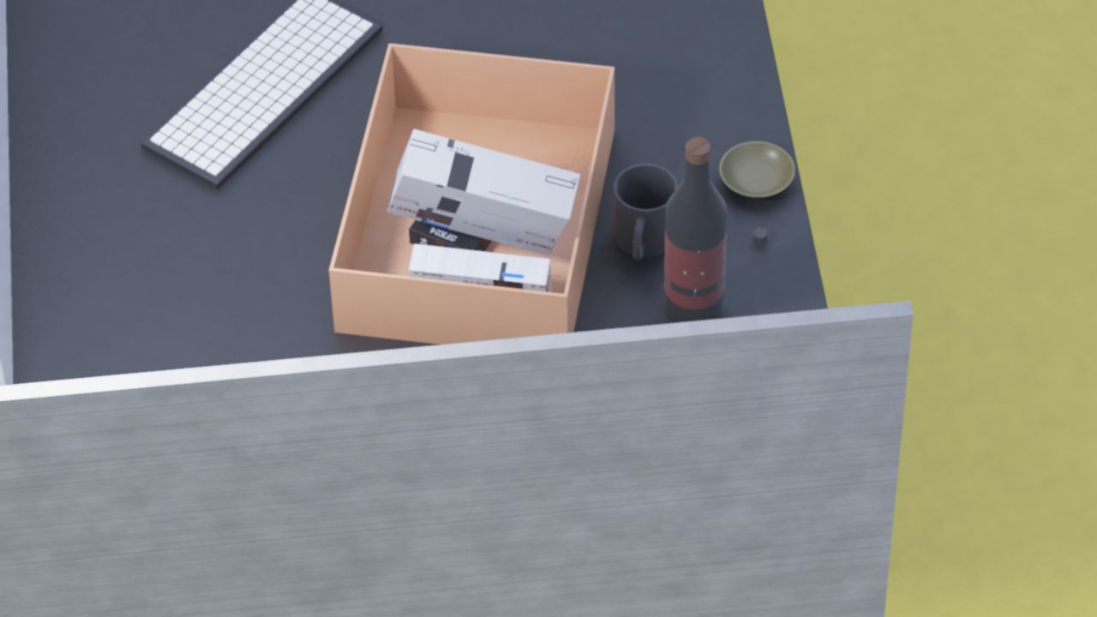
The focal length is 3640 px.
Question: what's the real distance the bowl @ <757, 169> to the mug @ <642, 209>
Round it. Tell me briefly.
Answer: Estimated: 0.2 m.

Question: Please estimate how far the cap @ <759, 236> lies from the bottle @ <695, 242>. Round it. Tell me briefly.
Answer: Best guess: 0.2 m.

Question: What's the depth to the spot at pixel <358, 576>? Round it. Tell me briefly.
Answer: The spot at pixel <358, 576> sits about 4.3 m away.

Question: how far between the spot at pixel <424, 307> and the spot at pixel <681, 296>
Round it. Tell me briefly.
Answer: Straight line: 0.3 m.

